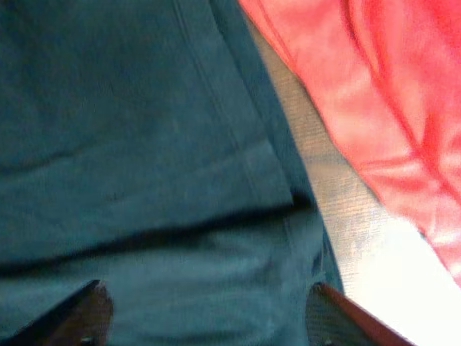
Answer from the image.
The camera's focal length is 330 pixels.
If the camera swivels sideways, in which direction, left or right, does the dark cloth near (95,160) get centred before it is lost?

left

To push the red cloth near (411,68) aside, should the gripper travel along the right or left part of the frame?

right

